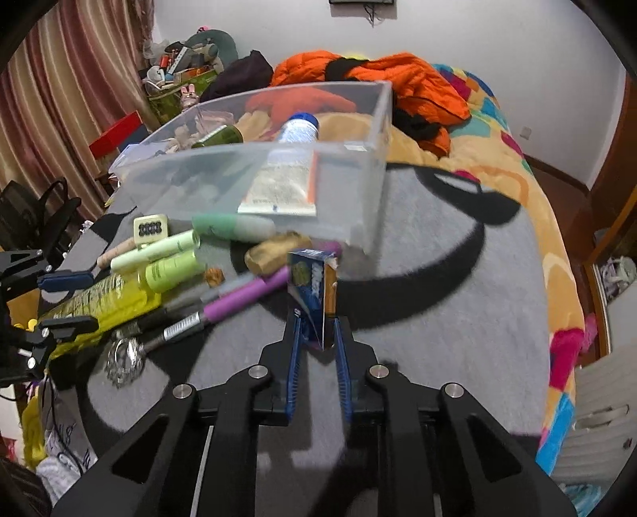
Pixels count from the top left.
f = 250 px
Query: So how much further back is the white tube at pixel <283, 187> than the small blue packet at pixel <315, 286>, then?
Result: ~1.0 inches
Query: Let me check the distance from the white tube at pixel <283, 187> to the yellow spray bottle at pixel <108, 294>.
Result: ~6.2 inches
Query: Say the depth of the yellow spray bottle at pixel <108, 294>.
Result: ~5.5 inches
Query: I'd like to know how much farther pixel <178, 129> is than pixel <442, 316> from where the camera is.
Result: ~4.6 inches
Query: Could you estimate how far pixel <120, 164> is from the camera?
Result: ~7.3 inches
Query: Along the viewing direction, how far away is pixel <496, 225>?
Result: ~6.1 inches
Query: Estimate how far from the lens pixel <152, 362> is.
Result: ~5.3 inches
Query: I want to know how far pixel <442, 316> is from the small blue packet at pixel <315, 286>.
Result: ~3.1 inches
